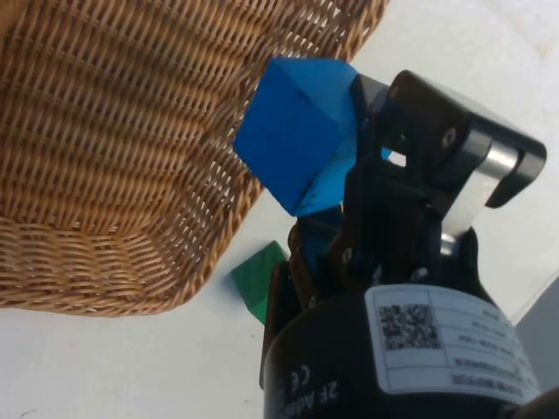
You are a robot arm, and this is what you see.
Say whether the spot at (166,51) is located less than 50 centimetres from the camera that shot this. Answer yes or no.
yes
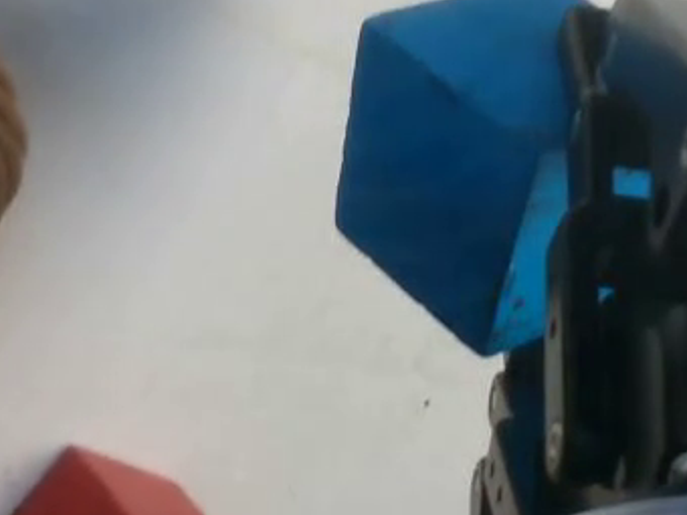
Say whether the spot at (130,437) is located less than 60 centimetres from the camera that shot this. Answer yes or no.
yes
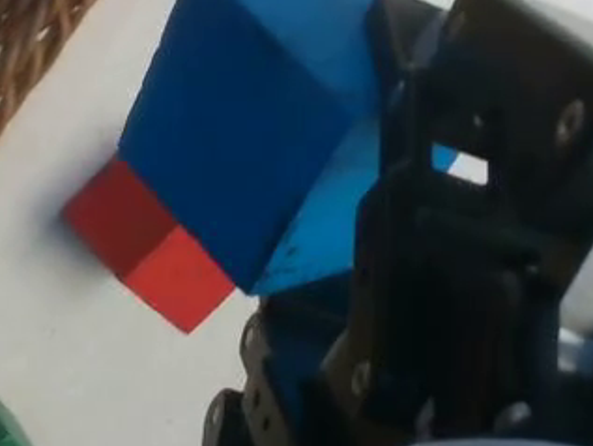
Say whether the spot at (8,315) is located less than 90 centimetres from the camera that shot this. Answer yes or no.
yes
